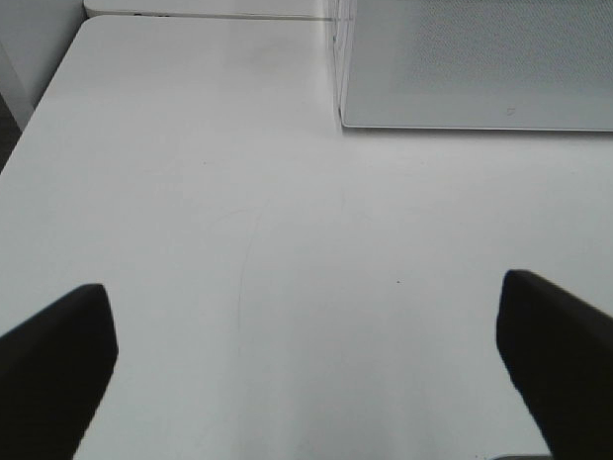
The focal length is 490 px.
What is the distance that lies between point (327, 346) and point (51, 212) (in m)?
0.287

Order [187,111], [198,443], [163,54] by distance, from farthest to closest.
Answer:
[163,54]
[187,111]
[198,443]

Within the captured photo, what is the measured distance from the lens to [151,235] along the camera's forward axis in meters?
0.446

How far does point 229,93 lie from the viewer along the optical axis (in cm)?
58.1

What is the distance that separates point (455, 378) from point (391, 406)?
5.5 cm

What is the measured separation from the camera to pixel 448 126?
52.6 centimetres

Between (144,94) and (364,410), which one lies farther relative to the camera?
(144,94)

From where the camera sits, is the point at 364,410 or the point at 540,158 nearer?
the point at 364,410

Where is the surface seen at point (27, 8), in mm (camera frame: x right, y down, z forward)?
(-316, -251, 548)

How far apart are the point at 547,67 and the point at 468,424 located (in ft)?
1.113

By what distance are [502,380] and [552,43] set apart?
307 mm

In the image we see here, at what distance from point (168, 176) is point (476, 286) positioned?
1.018 ft

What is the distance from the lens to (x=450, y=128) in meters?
0.528

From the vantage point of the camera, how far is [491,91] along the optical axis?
1.613ft

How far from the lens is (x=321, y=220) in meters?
0.462

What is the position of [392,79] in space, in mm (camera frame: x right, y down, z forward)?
(85, -149, 477)

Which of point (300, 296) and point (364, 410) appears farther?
point (300, 296)

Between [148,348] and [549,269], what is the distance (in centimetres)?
34.2

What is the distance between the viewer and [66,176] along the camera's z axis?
1.604 feet

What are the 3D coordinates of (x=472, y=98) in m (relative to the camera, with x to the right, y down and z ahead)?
(0.170, -0.135, 0.498)

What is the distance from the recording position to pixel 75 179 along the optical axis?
0.486m

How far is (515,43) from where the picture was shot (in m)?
0.449

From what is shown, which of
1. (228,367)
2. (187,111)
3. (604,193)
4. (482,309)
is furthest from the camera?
(187,111)
